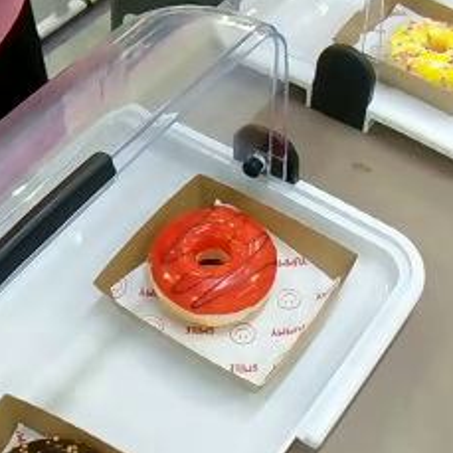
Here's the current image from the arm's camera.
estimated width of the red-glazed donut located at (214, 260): 0.09 meters
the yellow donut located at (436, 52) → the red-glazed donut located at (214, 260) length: 0.32 meters
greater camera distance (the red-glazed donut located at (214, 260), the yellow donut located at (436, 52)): the yellow donut
